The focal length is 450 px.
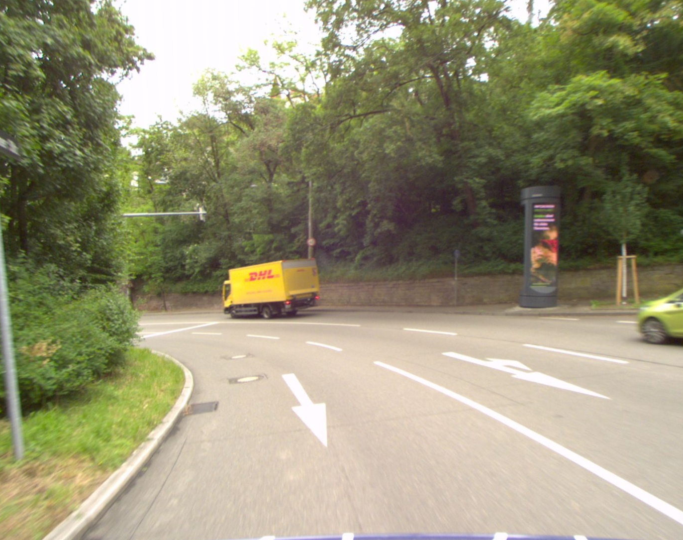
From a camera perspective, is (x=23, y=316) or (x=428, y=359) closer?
(x=23, y=316)

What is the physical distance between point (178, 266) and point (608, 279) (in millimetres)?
35771

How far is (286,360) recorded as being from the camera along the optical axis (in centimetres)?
1245

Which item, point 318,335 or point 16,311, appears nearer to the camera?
point 16,311

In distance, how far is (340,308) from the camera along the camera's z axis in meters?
29.2

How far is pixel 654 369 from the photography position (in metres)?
7.72

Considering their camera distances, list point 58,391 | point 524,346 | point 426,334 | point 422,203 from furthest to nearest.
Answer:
1. point 422,203
2. point 426,334
3. point 524,346
4. point 58,391

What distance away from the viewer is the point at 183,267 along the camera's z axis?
141 feet

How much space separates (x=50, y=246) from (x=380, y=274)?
22.8m

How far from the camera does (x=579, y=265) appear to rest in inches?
830

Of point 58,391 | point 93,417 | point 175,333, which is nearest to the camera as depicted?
point 58,391

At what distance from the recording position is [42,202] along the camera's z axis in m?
7.92

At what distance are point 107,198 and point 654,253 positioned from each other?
70.0 ft

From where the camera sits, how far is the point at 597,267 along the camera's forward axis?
20642 mm

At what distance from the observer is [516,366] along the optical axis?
889 centimetres

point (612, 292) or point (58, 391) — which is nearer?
point (58, 391)

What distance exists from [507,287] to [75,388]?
66.6ft

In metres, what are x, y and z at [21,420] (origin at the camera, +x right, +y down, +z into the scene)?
(-3.98, 1.88, 5.57)

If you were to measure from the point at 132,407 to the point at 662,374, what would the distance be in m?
8.59

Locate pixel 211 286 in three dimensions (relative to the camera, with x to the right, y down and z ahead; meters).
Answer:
(-11.51, 1.55, 40.42)

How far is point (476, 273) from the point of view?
2325 cm

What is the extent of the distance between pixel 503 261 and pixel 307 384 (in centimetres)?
1746

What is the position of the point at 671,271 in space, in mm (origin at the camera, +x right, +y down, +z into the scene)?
(14088, 113, 19135)
